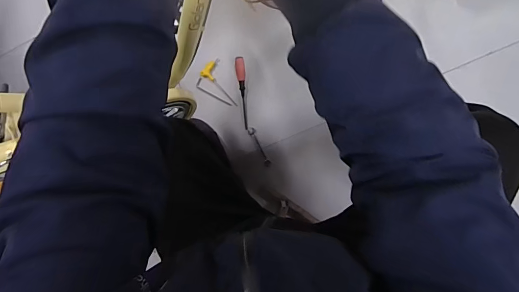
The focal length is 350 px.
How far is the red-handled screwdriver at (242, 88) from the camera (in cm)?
99.6
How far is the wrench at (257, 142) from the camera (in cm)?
100.9
